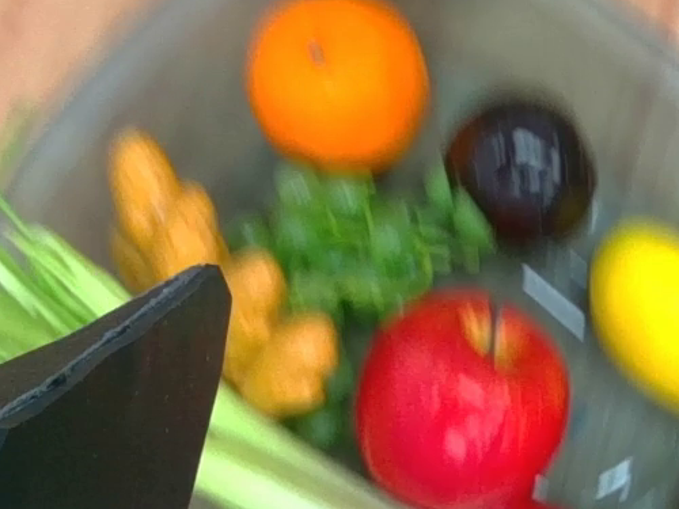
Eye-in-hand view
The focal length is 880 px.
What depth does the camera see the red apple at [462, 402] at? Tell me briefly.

Maybe 30.0 centimetres.

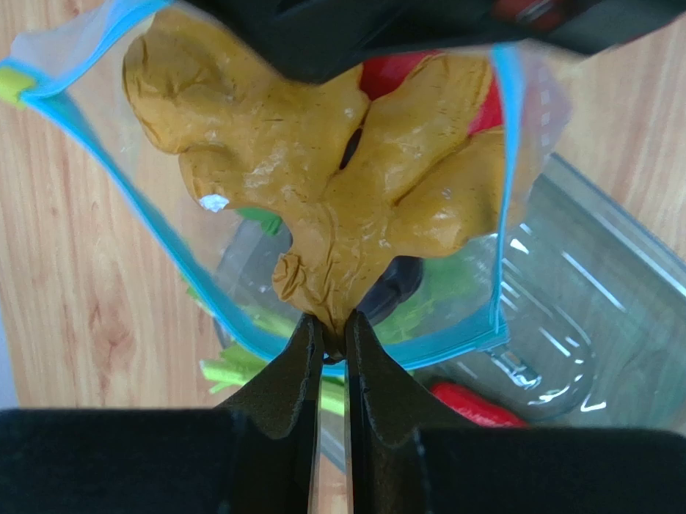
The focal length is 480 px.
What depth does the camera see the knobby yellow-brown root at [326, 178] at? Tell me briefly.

Maybe 12.4 centimetres.

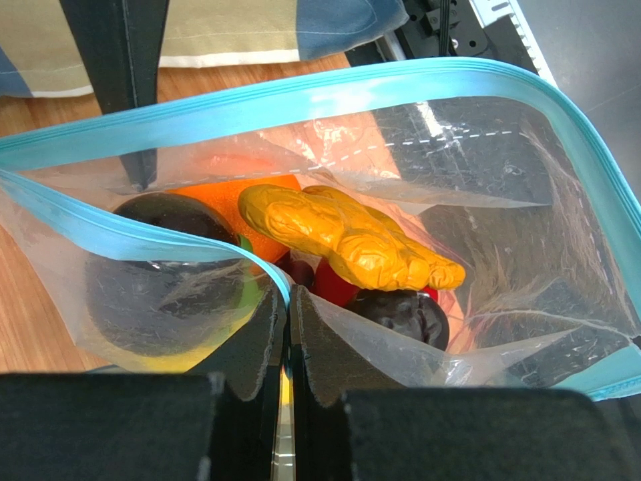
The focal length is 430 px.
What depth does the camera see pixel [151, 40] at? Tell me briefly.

Maybe 10.8 centimetres.

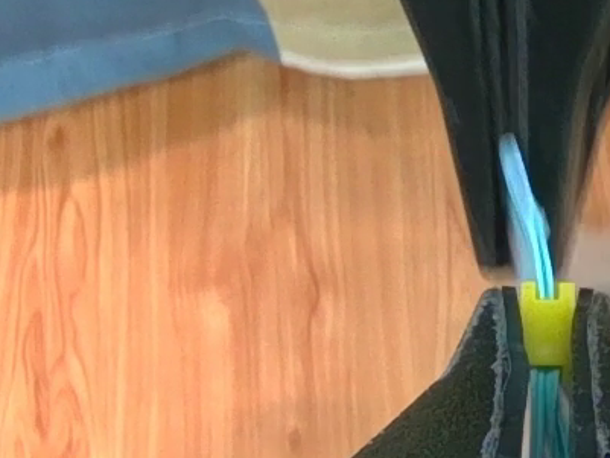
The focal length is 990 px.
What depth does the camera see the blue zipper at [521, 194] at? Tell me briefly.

Maybe 14.3 centimetres.

